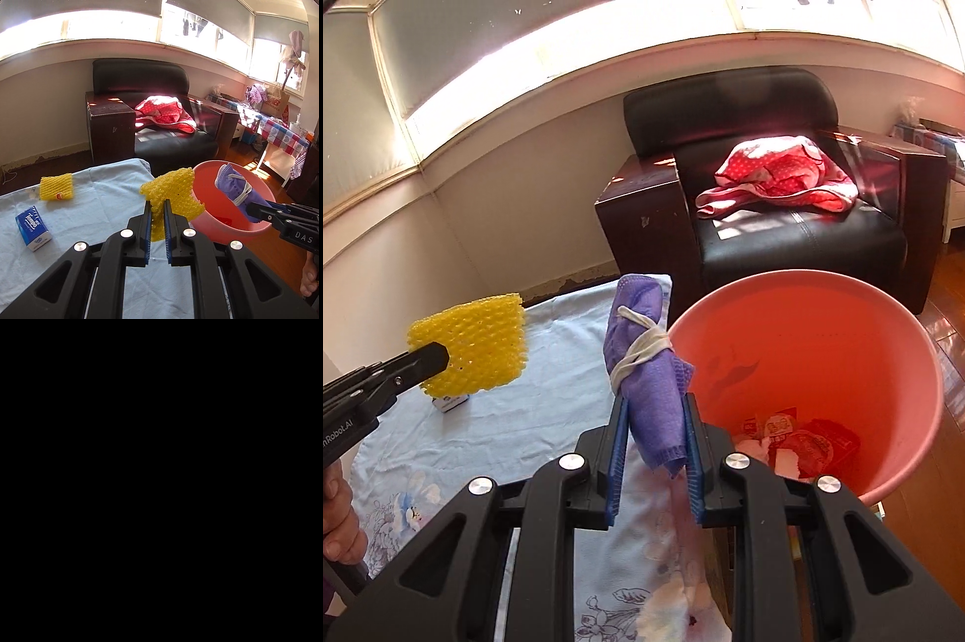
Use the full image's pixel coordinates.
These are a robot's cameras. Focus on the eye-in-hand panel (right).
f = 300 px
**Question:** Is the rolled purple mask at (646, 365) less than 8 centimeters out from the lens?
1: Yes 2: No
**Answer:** 2

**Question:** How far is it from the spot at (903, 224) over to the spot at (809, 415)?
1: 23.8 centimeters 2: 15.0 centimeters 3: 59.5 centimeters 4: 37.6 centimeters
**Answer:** 3

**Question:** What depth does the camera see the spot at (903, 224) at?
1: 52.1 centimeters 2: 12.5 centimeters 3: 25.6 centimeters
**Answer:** 1

